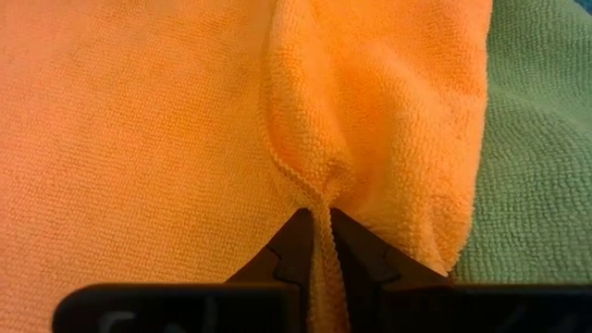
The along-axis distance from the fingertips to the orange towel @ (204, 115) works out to 3.9 cm.
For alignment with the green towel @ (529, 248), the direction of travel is right.
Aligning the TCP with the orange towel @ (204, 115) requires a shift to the left.
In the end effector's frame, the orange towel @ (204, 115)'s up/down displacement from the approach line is 3.0 cm up.
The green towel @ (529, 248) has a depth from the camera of 9.4 cm.
